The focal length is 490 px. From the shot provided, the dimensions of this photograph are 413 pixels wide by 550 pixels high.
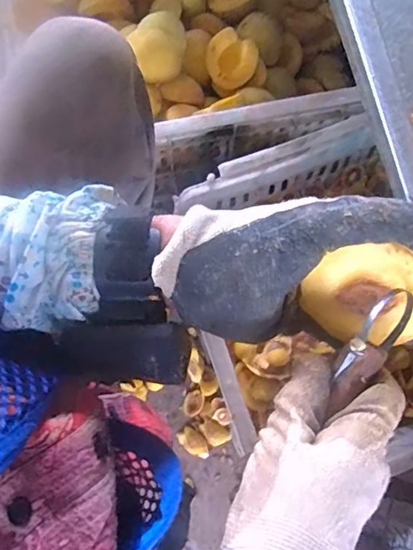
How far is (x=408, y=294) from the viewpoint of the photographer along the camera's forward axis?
10.47 inches

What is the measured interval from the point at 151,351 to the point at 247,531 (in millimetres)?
101

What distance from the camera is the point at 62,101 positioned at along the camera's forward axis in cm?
39.1

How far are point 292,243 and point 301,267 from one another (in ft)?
0.049

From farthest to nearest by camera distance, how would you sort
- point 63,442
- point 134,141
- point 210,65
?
point 210,65, point 134,141, point 63,442

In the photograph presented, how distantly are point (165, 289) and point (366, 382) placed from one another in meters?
0.117

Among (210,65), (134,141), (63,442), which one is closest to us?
(63,442)

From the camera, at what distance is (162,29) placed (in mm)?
601

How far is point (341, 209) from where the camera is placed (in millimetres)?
251

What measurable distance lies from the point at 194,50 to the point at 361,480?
0.597m

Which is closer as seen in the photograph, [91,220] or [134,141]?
[91,220]

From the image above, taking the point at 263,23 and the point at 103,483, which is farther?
the point at 263,23

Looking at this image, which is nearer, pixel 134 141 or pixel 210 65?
pixel 134 141

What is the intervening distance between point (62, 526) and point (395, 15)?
0.490 metres

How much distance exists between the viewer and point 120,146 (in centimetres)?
43.3

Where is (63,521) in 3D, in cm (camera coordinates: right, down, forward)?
(-7.2, 12.5, 25.1)

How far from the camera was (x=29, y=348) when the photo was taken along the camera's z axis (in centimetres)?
29.3

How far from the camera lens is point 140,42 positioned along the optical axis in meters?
0.591

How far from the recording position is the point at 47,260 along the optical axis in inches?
10.41

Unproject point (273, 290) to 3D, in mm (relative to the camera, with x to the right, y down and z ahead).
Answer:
(37, 8, 266)

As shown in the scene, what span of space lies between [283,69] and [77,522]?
666 millimetres

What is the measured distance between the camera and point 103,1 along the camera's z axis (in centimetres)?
70.0

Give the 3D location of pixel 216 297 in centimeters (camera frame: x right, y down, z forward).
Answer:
(0.6, 1.3, 27.5)
